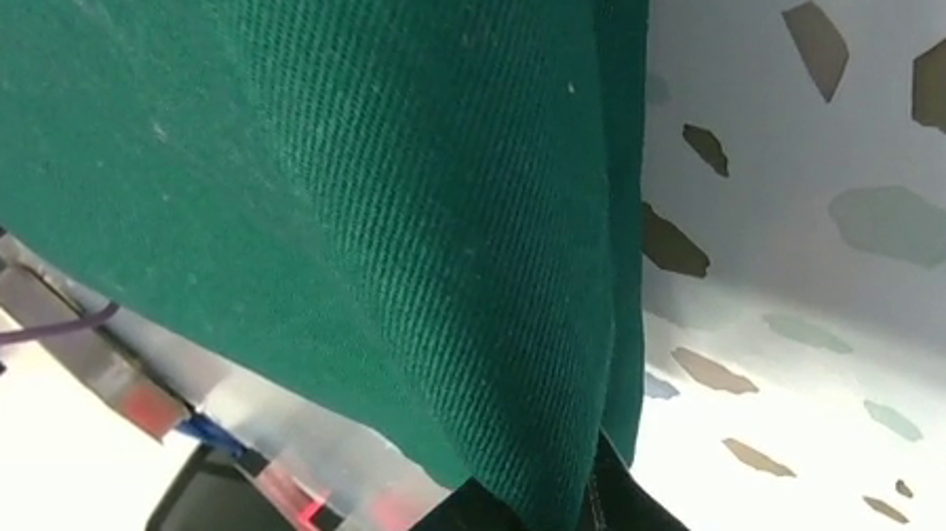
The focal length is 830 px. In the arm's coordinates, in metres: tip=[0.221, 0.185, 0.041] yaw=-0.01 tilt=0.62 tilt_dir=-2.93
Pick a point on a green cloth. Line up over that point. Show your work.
Green cloth: at (289, 74)
Where the gripper would land: (668, 289)
Offset right in the picture ≈ -0.018 m
Offset up in the picture ≈ 0.084 m
Picture right, in the arm's axes = (cos(yaw), sin(yaw)) = (cos(-0.01), sin(-0.01)) = (1.000, -0.010)
Picture up, in the arm's axes = (-sin(yaw), cos(yaw)) = (0.010, 1.000)
Move = offset right × picture right + offset up × picture up = -0.018 × (1.000, -0.010) + 0.084 × (0.010, 1.000) = (-0.017, 0.084) m
Target = tip + move = (0.221, 0.185) + (-0.017, 0.084) = (0.204, 0.269) m
Distance to move = √((-0.017)² + 0.084²) = 0.086 m
Lined up before moving (within 0.02 m)? 0.086 ≥ 0.02, so no
